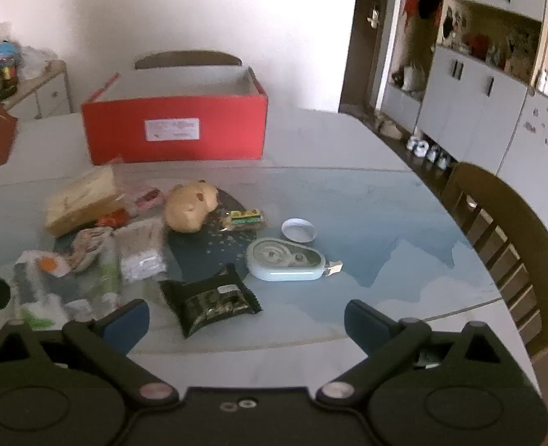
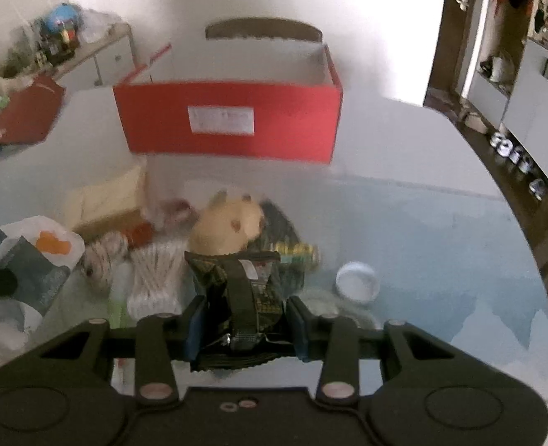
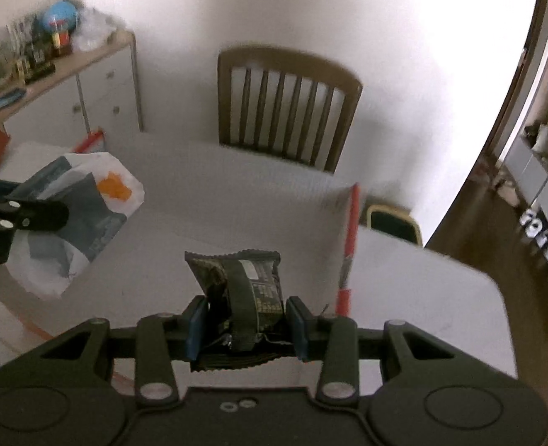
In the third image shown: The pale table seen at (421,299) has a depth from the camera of 0.32 metres.
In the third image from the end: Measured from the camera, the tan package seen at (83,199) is 0.31 metres away.
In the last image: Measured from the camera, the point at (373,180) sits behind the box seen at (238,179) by 0.84 metres.
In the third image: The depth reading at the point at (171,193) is 0.34 metres.
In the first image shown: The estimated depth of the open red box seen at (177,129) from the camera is 0.43 metres.
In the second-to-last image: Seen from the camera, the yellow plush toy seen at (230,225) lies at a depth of 0.26 metres.
